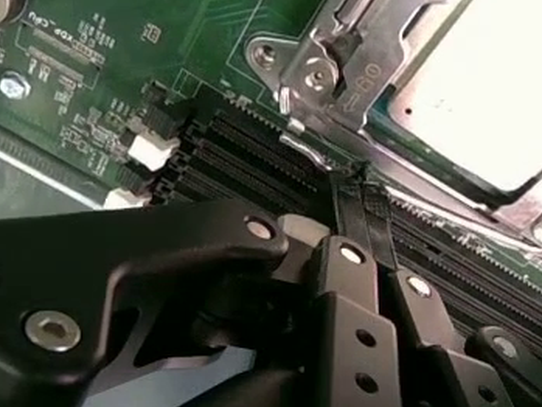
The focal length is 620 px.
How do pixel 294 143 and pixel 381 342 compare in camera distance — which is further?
pixel 294 143

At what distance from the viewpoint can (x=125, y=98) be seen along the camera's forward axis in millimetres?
163

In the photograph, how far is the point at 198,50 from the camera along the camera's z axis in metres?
0.150

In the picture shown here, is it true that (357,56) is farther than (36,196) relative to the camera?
No

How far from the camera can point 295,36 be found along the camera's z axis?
14.3cm

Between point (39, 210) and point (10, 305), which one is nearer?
point (10, 305)

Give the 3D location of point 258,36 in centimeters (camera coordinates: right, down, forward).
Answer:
(-0.3, -3.8, 14.4)

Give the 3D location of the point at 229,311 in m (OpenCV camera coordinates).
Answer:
(-0.007, 0.019, 0.109)

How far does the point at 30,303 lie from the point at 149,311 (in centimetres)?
2.5

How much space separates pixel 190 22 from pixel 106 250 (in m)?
0.075

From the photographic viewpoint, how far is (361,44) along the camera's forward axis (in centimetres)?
13.5

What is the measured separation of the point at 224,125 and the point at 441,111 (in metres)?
0.053

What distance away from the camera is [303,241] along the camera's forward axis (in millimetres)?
124

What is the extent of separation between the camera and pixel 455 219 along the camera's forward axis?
16.1 centimetres

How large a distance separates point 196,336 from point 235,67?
7.0cm

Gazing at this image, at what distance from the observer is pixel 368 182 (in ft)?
0.516

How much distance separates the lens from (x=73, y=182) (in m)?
0.180

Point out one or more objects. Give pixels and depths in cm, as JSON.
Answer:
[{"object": "cpu", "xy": [535, 50], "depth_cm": 12.4}]
